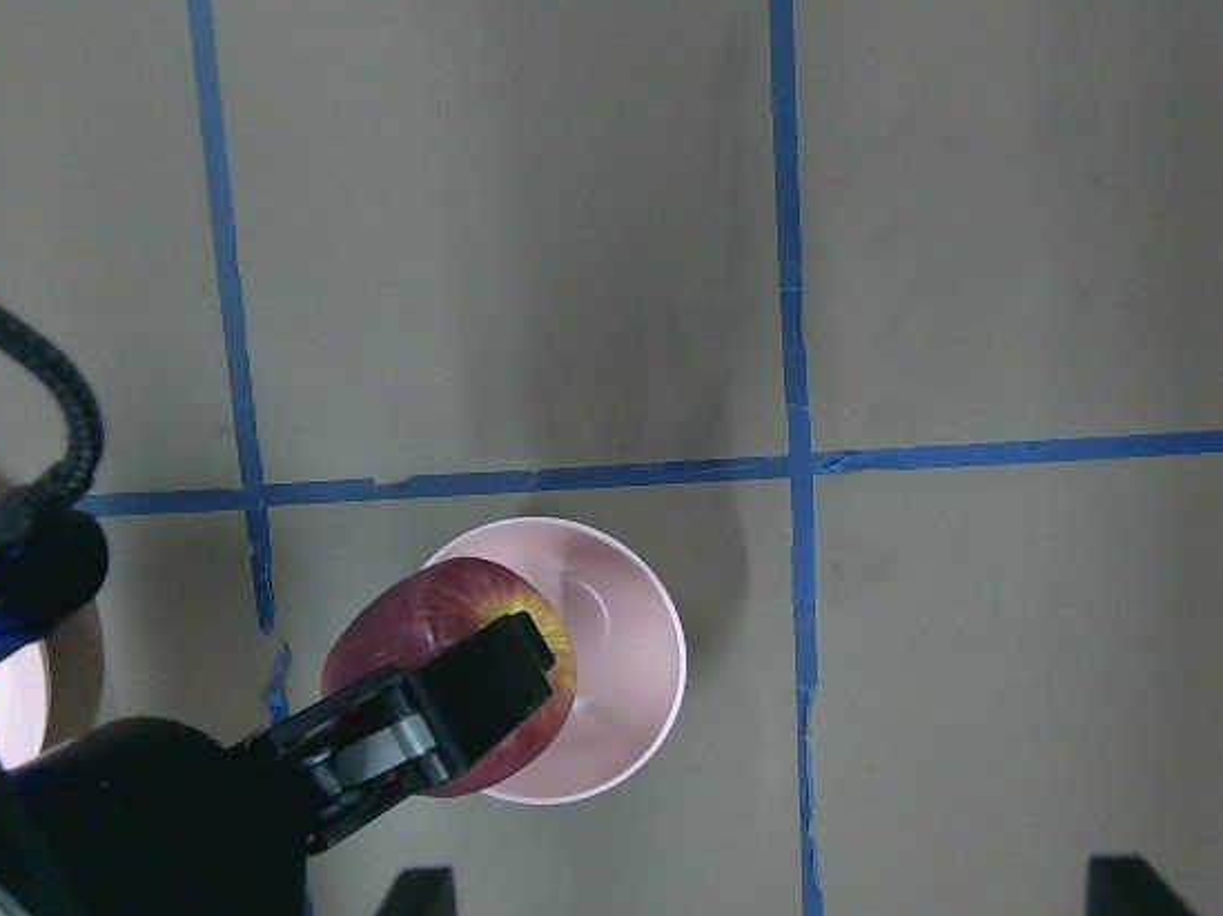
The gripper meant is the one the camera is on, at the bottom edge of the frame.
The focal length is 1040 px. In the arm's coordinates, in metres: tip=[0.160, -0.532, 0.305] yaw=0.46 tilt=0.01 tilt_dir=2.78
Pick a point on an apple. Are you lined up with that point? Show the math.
Apple: at (453, 598)
Where the gripper would land: (726, 578)
Gap right in the picture ≈ -0.089 m
Gap up in the picture ≈ 0.015 m
Picture right, in the arm's axes = (cos(yaw), sin(yaw)) = (cos(0.46), sin(0.46)) = (0.896, 0.444)
Picture up, in the arm's axes = (-sin(yaw), cos(yaw)) = (-0.444, 0.896)
Move = gap right × picture right + gap up × picture up = -0.089 × (0.896, 0.444) + 0.015 × (-0.444, 0.896) = (-0.086, -0.026) m
New position = tip + move = (0.160, -0.532) + (-0.086, -0.026) = (0.074, -0.558) m
Length of the move = √((-0.086)² + (-0.026)²) = 0.090 m
Lined up (within 0.02 m)? 0.090 ≥ 0.02, so no
